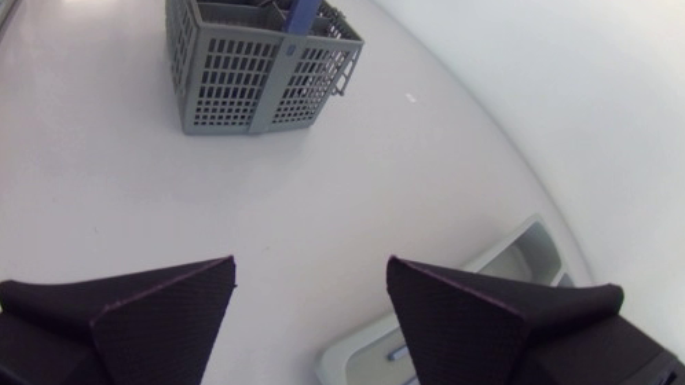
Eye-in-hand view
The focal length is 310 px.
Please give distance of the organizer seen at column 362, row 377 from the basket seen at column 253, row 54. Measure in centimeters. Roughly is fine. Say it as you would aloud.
twenty-seven centimetres
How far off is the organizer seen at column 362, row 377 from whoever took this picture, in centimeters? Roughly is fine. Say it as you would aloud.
twenty-one centimetres
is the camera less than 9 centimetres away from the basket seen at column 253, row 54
nope
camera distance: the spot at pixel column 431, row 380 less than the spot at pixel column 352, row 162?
yep
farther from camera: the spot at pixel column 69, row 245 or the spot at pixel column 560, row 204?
the spot at pixel column 560, row 204
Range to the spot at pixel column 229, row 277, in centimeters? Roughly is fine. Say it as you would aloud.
eleven centimetres
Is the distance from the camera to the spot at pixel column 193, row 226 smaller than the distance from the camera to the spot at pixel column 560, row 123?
yep
